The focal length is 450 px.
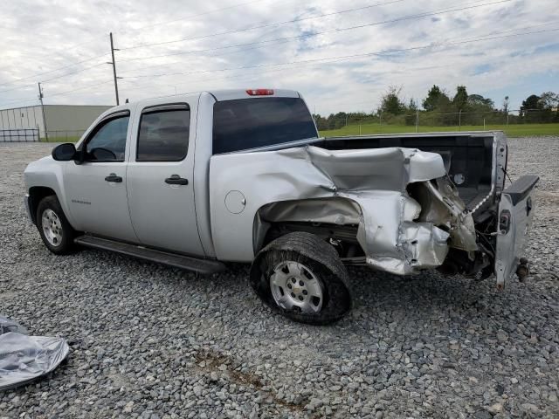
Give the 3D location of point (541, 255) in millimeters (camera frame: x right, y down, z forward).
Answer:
(2999, 524, 5121)

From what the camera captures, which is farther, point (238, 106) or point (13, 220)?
point (13, 220)

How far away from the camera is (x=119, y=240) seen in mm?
5180

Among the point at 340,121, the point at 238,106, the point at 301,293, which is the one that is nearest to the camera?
the point at 301,293

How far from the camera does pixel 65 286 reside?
15.8 ft

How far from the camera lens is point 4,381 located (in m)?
2.94

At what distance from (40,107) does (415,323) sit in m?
87.2

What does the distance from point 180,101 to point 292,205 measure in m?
1.55

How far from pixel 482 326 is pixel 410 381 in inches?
39.3

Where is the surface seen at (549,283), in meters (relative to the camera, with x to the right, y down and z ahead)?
(2.61, 0.71, 4.33)

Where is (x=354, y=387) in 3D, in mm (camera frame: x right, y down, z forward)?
(480, 1142, 2879)

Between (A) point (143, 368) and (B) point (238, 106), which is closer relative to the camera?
(A) point (143, 368)

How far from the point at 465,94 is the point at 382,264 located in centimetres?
5728

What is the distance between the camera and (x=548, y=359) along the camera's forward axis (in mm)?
3084

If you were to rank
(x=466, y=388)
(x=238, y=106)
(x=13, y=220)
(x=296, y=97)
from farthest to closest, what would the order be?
(x=13, y=220) > (x=296, y=97) > (x=238, y=106) > (x=466, y=388)

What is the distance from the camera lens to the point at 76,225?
5.47 meters

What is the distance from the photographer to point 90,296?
4516 millimetres

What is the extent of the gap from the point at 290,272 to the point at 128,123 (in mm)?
2469

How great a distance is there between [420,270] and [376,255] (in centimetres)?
35

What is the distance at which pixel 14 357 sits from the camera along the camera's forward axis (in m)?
3.14

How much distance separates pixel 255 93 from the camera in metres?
4.54

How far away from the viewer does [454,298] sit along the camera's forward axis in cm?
409
